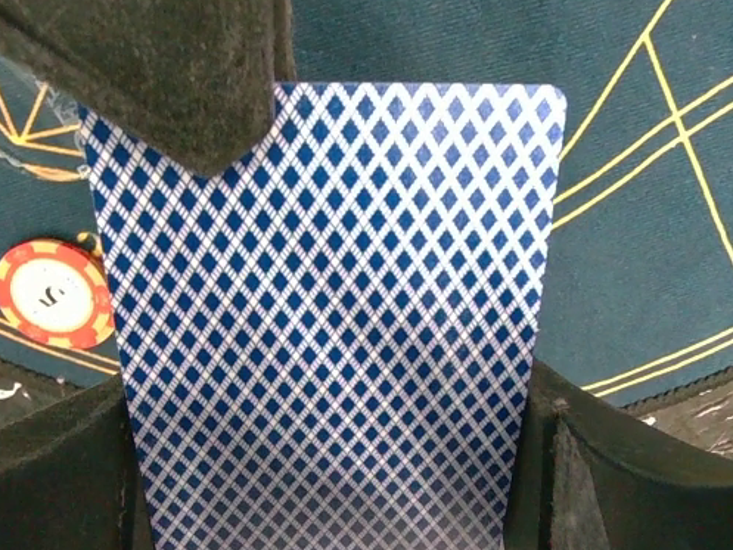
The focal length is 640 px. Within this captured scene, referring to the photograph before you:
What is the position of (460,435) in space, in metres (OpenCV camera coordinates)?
(0.016, 0.026, 0.105)

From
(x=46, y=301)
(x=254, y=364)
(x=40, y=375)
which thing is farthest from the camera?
(x=40, y=375)

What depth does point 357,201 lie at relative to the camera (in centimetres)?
8.8

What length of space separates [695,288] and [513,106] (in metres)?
0.164

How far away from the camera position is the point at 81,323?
0.735ft

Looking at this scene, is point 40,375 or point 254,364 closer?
point 254,364

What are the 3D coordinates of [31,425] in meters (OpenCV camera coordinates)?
(-0.048, 0.021, 0.091)

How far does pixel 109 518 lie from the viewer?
89mm

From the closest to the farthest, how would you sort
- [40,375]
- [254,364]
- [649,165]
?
1. [254,364]
2. [649,165]
3. [40,375]

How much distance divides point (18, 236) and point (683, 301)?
0.751 ft

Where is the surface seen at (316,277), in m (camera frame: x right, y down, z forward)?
(-0.007, 0.000, 0.092)

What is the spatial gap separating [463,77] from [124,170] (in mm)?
130

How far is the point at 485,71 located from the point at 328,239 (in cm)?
12.0

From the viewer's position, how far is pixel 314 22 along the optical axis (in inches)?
7.35

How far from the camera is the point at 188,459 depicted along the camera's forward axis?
0.102 m

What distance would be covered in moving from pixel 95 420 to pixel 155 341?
14 mm

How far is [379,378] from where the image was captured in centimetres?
9.9

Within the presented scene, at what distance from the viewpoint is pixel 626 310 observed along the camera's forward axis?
0.219m

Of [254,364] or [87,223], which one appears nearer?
[254,364]

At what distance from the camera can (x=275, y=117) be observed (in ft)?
0.271

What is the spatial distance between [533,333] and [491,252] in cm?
1.7

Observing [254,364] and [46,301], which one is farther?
[46,301]

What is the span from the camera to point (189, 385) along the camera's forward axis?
0.320 ft
